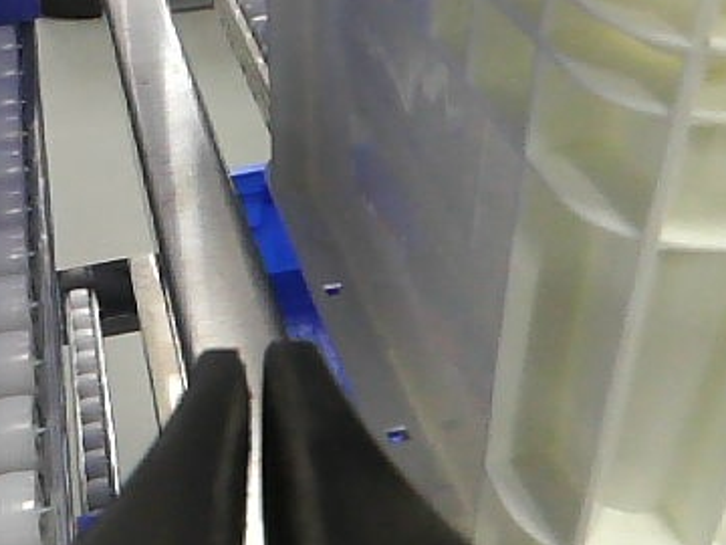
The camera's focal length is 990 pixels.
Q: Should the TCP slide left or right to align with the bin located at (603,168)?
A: Right for the bin located at (603,168).
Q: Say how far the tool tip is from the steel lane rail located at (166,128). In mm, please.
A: Something like 345 mm.
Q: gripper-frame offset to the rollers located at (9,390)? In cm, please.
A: Measured from the fingertips in gripper coordinates, the rollers located at (9,390) lies 9 cm left, 15 cm down and 23 cm forward.
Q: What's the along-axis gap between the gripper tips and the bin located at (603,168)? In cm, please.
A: 8 cm or so.
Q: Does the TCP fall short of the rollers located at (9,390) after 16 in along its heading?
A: no
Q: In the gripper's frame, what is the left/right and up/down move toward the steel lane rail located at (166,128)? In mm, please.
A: Aligning the claw with the steel lane rail located at (166,128) in the gripper frame takes 36 mm left and 82 mm down.
